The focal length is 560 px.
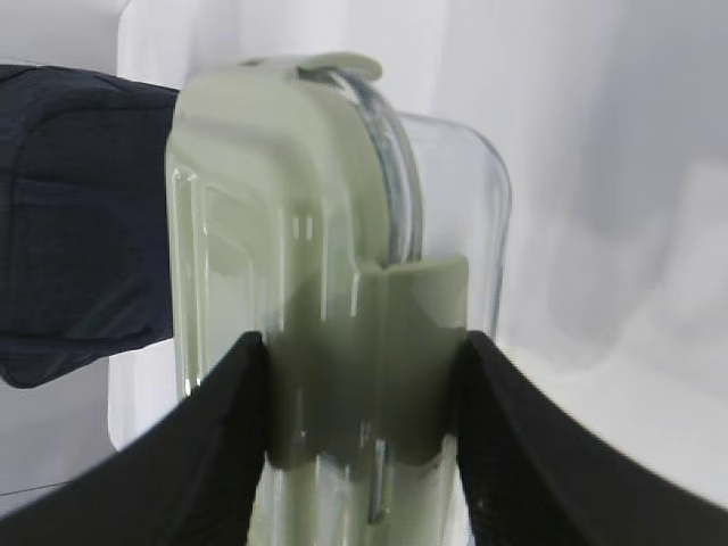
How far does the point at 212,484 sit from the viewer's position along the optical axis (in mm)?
72

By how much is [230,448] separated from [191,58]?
52.9cm

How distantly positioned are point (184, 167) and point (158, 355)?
0.54 meters

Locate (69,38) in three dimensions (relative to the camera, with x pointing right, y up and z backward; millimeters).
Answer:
(-464, 335, -881)

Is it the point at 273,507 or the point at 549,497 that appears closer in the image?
the point at 549,497

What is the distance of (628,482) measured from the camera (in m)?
0.07

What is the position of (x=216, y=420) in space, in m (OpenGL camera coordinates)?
(-0.022, -0.025, -0.083)

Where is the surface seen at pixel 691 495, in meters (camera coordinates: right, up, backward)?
(0.037, -0.028, -0.065)

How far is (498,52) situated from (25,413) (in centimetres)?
109.2

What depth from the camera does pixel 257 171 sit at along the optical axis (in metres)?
0.10

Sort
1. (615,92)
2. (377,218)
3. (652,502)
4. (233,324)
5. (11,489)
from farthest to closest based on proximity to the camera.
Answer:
(11,489), (615,92), (233,324), (377,218), (652,502)

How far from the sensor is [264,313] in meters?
0.10

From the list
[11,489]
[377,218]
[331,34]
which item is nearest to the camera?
[377,218]

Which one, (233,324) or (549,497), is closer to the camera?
(549,497)

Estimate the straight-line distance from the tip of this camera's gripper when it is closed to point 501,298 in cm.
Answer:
11.2

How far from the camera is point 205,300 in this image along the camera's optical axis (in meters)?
0.13

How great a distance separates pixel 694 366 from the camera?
16.2 cm

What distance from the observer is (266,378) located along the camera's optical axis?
106 millimetres

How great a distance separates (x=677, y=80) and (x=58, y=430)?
3.875 feet

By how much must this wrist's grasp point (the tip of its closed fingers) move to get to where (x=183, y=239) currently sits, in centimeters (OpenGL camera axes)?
(-4.3, 2.9, -1.5)

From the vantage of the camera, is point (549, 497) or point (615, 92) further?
point (615, 92)

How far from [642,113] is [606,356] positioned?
0.08 meters

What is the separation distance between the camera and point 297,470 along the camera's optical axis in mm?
104

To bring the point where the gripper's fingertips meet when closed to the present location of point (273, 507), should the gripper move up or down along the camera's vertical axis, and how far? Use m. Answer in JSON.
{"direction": "down", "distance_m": 0.025}

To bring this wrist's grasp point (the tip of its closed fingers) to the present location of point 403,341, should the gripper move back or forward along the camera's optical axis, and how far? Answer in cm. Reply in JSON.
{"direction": "back", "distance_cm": 2.9}

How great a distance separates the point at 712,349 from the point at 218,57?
44.2 cm

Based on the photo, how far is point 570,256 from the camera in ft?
0.64
